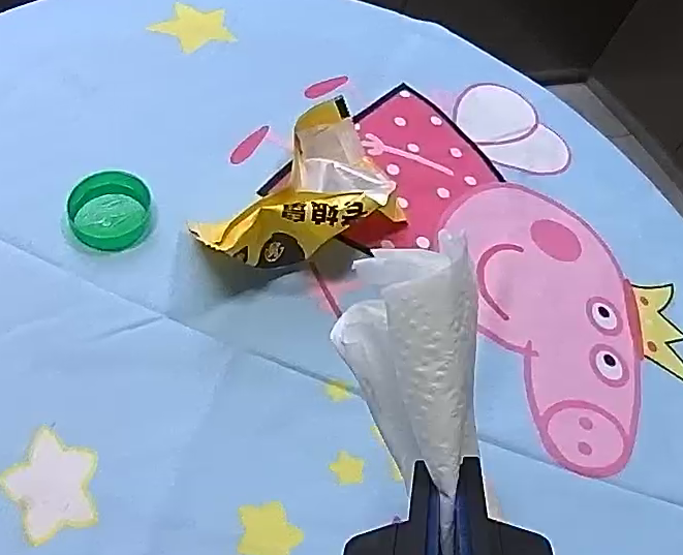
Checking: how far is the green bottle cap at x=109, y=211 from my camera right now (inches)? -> Roughly 10.2 in.
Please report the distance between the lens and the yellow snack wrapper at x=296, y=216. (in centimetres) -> It's 24.2 cm away.
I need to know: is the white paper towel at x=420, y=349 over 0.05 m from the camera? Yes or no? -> yes
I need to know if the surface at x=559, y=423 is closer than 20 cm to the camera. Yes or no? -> no
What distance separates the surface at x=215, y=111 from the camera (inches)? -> Approximately 12.3 in.
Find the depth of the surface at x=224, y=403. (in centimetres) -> Its depth is about 22.7 cm.
